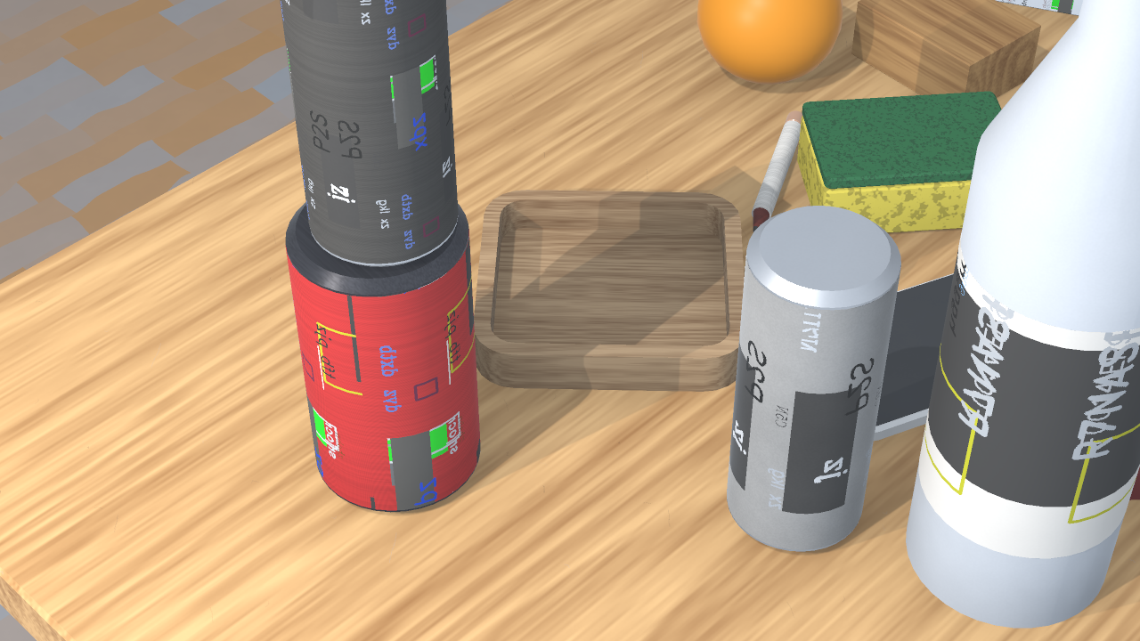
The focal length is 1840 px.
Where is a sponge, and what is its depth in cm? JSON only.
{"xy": [895, 156], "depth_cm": 83.0}
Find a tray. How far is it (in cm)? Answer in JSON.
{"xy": [609, 291], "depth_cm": 81.1}
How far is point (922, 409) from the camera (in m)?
0.750
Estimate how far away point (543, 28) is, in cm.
96.7
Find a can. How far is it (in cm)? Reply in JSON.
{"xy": [388, 369], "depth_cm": 66.4}
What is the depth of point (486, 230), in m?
0.817
